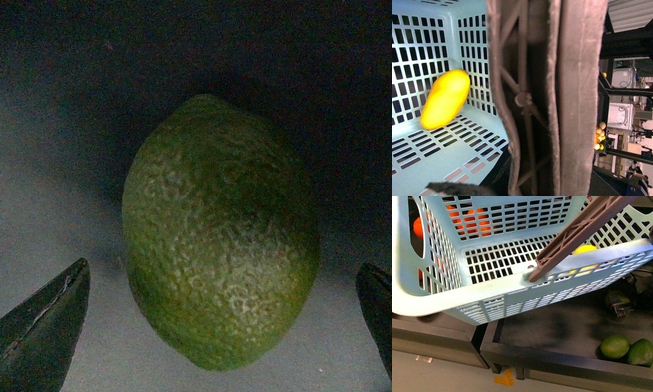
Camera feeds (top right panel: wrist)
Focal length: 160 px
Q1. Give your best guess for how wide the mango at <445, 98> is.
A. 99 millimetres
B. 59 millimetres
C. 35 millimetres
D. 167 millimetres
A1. B

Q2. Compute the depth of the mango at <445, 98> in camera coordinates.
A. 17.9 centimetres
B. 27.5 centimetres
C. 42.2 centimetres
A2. B

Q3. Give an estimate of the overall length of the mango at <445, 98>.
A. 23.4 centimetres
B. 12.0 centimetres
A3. B

